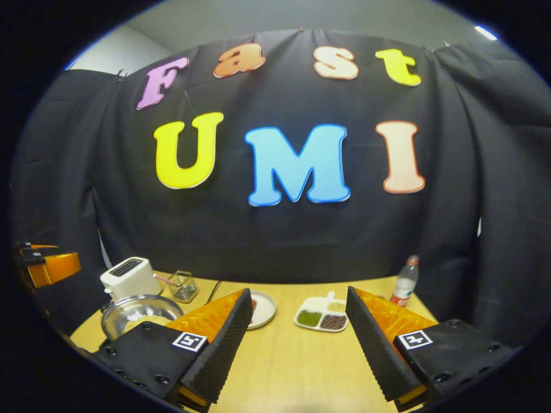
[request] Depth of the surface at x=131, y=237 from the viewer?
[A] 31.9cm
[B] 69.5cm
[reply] [B]
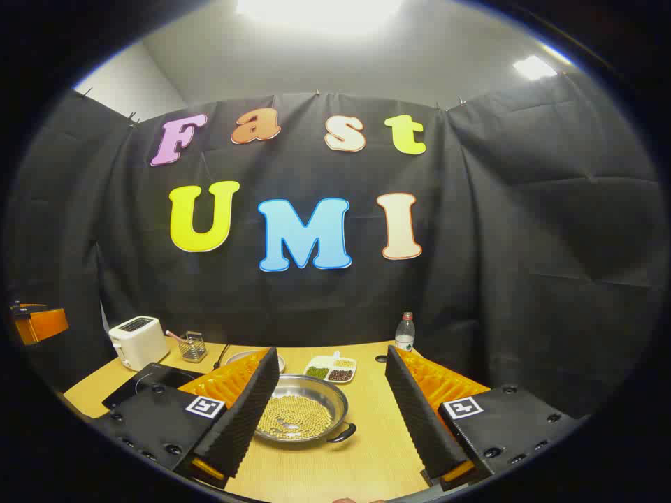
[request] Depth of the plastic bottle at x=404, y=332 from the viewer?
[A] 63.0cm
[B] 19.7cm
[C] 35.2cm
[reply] [A]
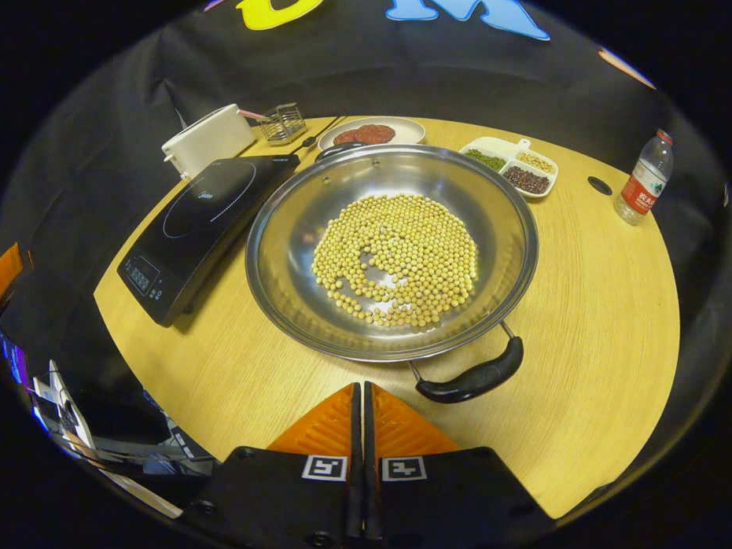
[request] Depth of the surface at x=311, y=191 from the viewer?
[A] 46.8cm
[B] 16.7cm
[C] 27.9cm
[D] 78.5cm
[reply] [C]
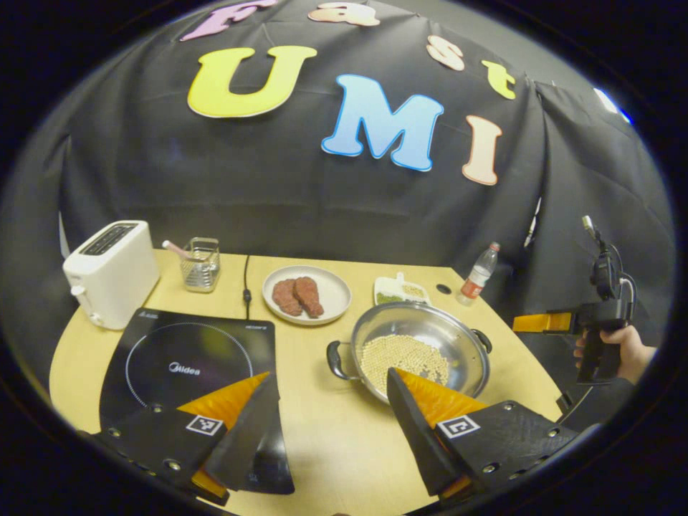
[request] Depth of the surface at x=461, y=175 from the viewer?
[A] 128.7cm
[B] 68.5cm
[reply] [B]
